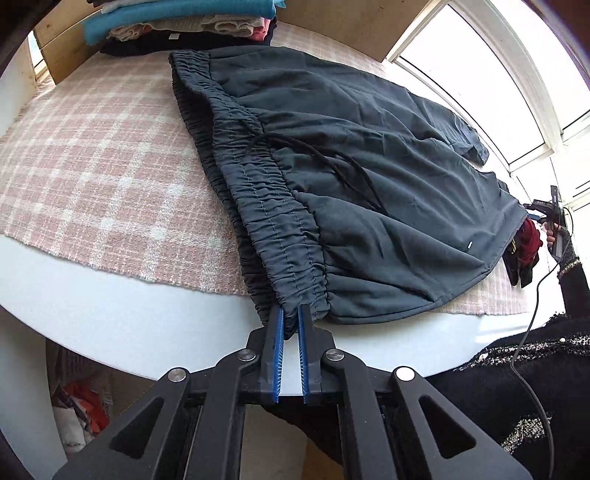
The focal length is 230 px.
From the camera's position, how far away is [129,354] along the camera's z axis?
0.110 metres

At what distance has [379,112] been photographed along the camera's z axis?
24.6 cm

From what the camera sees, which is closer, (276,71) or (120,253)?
(120,253)

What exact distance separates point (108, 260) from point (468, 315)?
1.293 ft

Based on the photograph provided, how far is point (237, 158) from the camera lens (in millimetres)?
161

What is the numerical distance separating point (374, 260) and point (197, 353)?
5.81 inches

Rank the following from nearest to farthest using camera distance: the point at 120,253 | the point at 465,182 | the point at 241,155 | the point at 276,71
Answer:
the point at 120,253
the point at 241,155
the point at 276,71
the point at 465,182

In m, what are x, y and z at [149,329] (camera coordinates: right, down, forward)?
(-0.093, 0.051, 0.121)

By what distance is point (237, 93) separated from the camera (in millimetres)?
188

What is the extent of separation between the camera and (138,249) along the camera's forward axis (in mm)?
131

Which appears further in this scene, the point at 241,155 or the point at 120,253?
the point at 241,155

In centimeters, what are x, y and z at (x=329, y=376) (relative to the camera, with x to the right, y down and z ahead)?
(1.3, 4.3, 6.8)

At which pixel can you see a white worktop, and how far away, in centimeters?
(129, 325), 11.6 centimeters

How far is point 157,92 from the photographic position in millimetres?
164

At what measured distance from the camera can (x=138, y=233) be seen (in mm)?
133

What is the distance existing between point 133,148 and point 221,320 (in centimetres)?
15.9

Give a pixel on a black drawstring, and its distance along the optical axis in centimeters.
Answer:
(332, 166), 18.9 centimeters

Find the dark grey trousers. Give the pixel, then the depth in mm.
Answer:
[368, 177], 198 mm

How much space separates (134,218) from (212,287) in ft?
0.255

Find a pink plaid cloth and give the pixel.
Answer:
(92, 155)

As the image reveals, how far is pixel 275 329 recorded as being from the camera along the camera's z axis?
0.303ft
